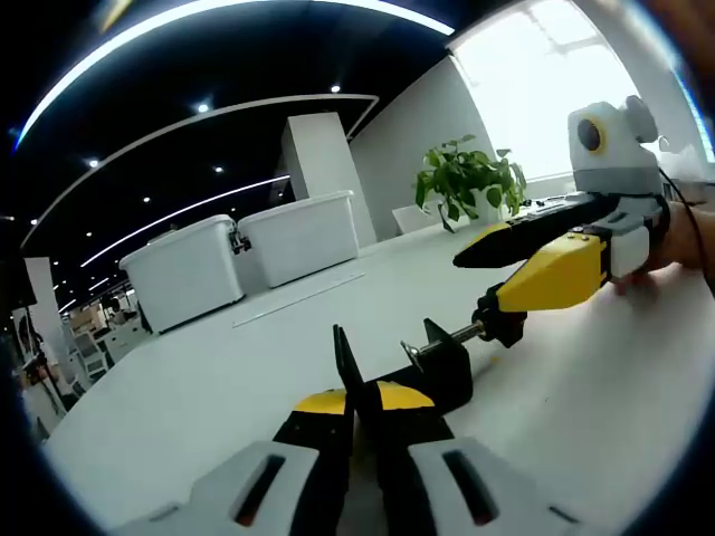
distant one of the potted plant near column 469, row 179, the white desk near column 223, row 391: The potted plant.
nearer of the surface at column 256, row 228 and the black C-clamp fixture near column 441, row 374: The black C-clamp fixture near column 441, row 374.
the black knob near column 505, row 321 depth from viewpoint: 10.6cm.
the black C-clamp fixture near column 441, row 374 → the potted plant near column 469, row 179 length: 72.7cm.
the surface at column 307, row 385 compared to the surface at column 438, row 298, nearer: The surface at column 307, row 385.
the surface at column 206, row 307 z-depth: 61.7cm.
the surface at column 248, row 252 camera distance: 73.3cm.
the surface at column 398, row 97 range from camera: 281.4cm.
